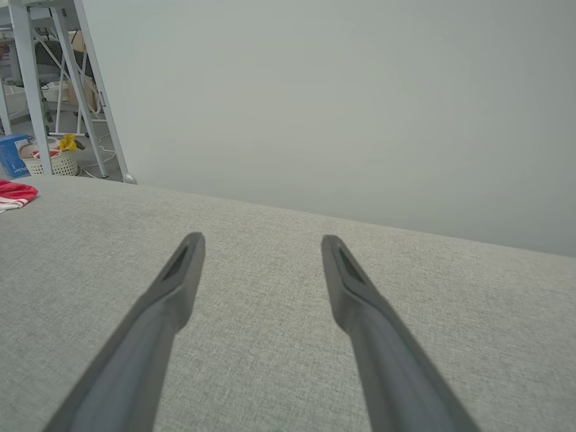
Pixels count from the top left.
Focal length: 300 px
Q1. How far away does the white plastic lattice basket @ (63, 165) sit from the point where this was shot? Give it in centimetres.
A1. 124.7 cm

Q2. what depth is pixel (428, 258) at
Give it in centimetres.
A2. 29.2 cm

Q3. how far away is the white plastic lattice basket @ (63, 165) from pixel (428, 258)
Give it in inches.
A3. 60.6 in

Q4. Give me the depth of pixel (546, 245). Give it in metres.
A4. 0.482 m

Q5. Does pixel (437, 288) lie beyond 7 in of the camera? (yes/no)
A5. Yes

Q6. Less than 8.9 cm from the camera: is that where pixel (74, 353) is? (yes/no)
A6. No

